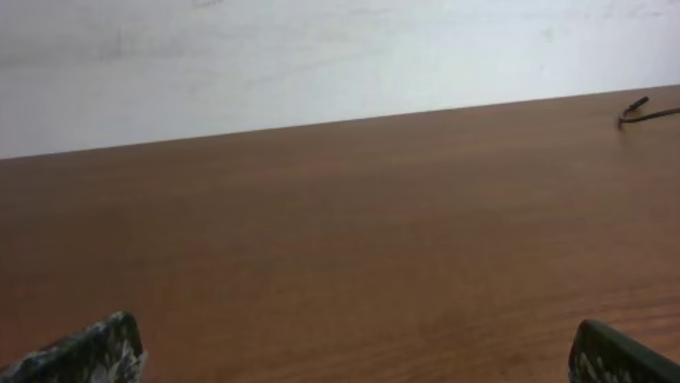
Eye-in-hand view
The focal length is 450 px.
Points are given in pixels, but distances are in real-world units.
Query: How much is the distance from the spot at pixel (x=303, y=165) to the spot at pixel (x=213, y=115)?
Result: The distance from the spot at pixel (x=303, y=165) to the spot at pixel (x=213, y=115) is 15.9 cm.
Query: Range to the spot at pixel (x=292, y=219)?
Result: The spot at pixel (x=292, y=219) appears at a camera distance of 43.9 cm.
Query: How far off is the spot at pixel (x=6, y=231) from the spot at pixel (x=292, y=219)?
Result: The estimated distance from the spot at pixel (x=6, y=231) to the spot at pixel (x=292, y=219) is 28.3 cm.
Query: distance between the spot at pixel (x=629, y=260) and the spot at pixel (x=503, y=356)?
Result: The real-world distance between the spot at pixel (x=629, y=260) and the spot at pixel (x=503, y=356) is approximately 15.2 cm.
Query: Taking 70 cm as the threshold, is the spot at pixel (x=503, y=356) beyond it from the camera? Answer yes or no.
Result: no
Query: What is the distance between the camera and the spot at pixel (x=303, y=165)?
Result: Looking through the camera, the spot at pixel (x=303, y=165) is about 52.9 cm away.
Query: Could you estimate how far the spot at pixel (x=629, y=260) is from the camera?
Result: The camera is separated from the spot at pixel (x=629, y=260) by 35.1 cm.
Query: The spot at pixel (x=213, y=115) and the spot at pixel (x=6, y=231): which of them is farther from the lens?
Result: Between the spot at pixel (x=213, y=115) and the spot at pixel (x=6, y=231), the object deeper in the scene is the spot at pixel (x=213, y=115).
